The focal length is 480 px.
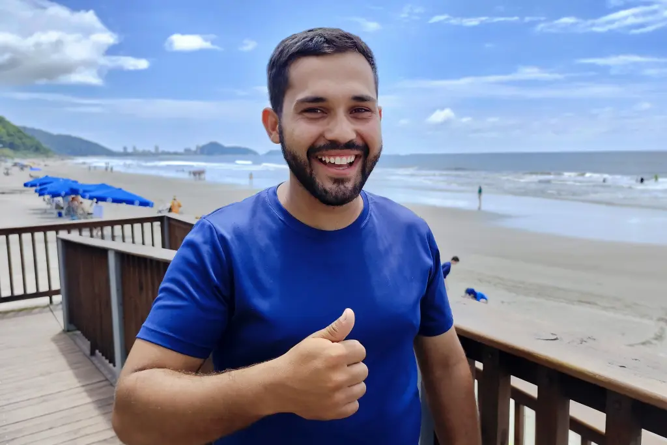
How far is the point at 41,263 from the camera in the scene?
8.33m

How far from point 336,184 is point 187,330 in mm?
491

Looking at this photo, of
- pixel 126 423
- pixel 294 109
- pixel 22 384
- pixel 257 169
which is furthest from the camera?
pixel 257 169

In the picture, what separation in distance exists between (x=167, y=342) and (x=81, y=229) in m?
5.20

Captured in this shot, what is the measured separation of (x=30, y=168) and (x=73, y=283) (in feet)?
224

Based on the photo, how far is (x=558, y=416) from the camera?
1.29 meters

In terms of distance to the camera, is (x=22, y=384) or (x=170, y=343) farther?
(x=22, y=384)

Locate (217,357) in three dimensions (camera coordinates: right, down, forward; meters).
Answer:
(-0.29, 0.34, 1.22)

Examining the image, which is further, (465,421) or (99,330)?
(99,330)

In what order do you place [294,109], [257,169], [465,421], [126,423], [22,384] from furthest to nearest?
[257,169]
[22,384]
[465,421]
[294,109]
[126,423]

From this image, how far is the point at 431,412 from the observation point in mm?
1503

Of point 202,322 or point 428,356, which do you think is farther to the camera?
point 428,356

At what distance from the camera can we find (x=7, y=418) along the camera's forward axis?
2.91 meters

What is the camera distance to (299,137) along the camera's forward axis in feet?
3.92

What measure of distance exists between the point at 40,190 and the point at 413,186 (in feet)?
77.8

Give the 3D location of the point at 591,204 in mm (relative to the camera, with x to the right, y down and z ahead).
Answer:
(11961, -847, 22422)

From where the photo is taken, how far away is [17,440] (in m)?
2.70

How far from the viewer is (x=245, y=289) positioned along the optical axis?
111cm

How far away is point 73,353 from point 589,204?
23257mm

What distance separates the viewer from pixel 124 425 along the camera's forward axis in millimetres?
1017

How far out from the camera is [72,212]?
57.8 feet

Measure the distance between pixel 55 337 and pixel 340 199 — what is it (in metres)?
4.01

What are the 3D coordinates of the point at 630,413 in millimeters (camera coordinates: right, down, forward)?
(679, 437, 1105)
